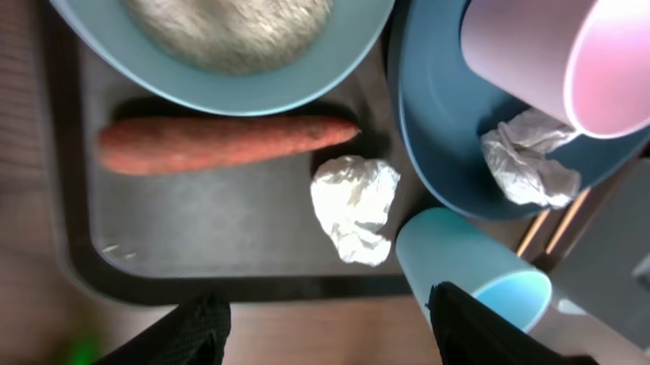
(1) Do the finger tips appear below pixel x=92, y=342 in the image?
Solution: No.
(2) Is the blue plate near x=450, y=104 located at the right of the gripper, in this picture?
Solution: Yes.
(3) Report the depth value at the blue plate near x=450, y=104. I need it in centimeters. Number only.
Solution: 21.3
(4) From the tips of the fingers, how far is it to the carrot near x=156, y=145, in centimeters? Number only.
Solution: 10.8
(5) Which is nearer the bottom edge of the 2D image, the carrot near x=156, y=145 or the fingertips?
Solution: The fingertips.
